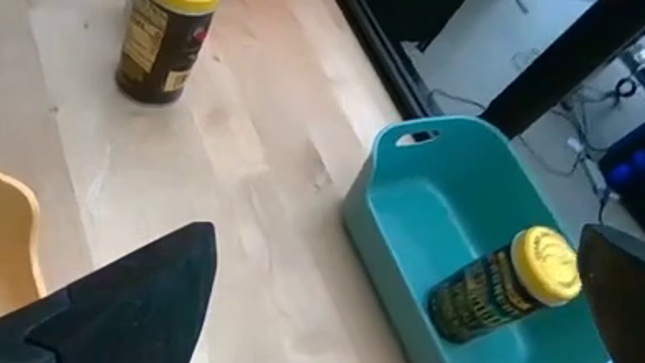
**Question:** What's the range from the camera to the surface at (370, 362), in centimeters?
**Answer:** ~36.3 centimeters

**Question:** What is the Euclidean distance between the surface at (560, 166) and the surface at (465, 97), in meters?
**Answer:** ~0.503 meters

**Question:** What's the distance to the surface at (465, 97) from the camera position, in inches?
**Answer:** ~83.9 inches

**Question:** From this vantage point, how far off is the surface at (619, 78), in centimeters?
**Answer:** ~284.0 centimeters

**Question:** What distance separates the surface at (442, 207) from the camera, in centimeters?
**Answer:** ~46.4 centimeters

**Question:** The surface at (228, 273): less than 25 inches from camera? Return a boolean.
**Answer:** true

